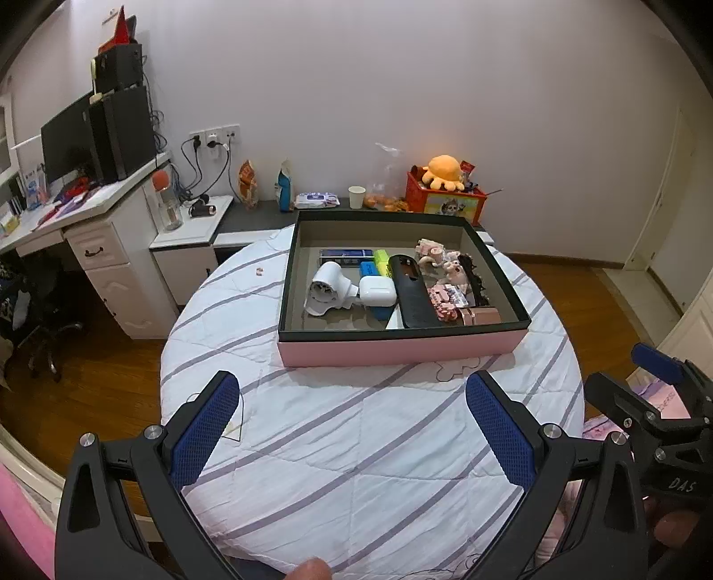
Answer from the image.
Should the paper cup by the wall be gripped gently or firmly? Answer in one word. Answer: Gently
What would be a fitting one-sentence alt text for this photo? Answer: Two black gripper arms with blue pads reach toward an open box of assorted items on a round table covered with a striped white cloth.
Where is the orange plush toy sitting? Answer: The orange plush toy is on top of the red container by the wall.
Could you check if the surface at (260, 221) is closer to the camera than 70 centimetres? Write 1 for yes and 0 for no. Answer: 0
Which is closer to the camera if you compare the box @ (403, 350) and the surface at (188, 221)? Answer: The box @ (403, 350).
